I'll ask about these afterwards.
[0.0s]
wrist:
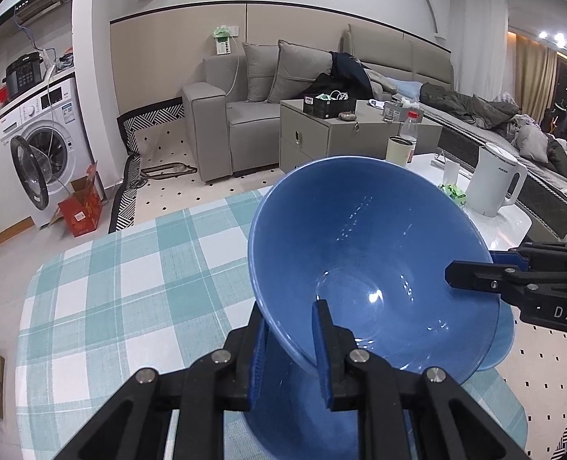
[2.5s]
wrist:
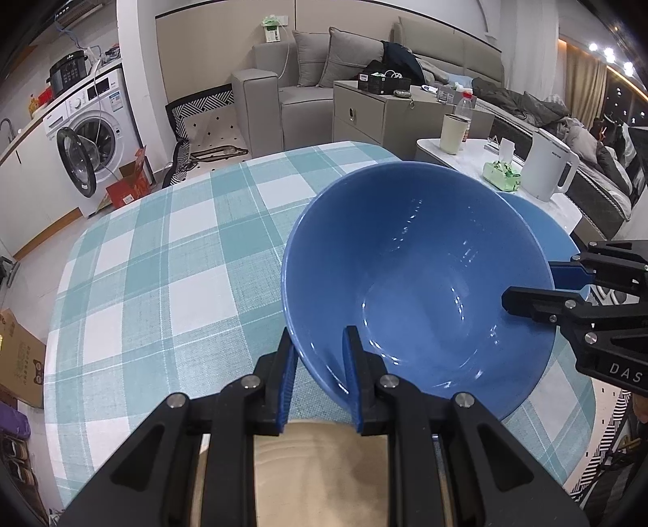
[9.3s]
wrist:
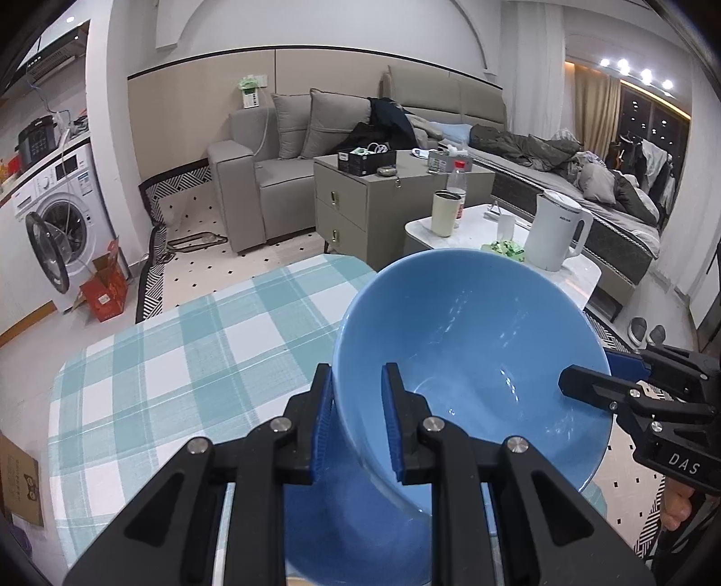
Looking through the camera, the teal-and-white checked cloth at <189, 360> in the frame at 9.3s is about 34.5 cm away.
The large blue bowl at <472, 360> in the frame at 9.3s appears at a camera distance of 19.1 cm.
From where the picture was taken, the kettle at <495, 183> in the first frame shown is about 59.5 cm away.
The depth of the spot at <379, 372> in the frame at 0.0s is 6.6 cm.
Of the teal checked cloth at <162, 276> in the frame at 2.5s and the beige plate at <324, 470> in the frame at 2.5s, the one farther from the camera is the teal checked cloth.
